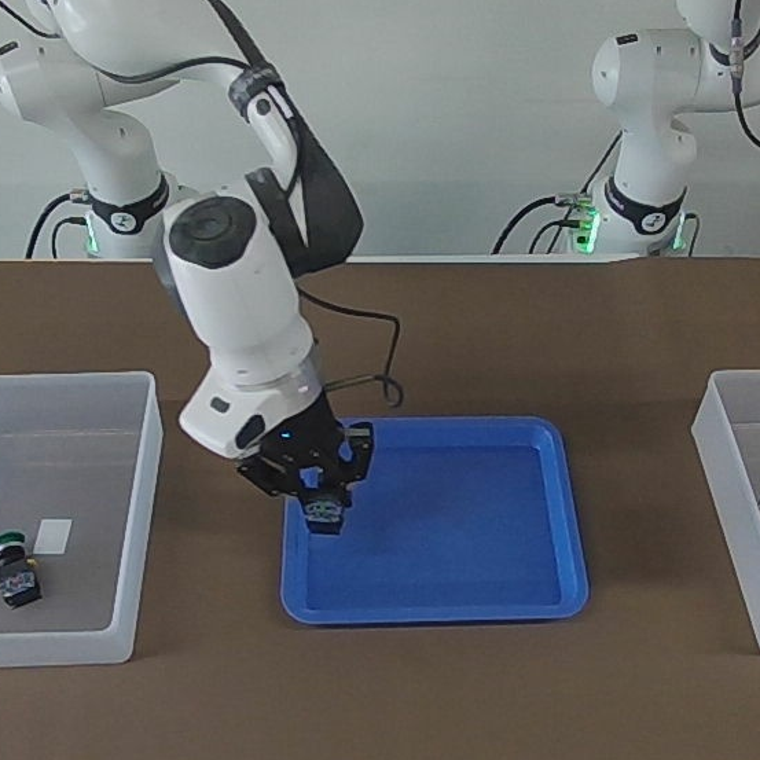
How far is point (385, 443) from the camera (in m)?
1.047
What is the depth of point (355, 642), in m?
0.902
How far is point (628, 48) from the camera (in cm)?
111.3
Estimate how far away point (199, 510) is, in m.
0.992
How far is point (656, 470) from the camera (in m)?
1.041
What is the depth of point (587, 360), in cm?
114.4
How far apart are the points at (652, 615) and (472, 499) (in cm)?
24.0
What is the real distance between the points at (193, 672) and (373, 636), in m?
0.191
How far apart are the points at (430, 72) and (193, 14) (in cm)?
108.2
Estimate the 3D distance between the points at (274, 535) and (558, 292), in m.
0.550
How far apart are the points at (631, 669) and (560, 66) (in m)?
1.260
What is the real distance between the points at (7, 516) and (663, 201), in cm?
101.2
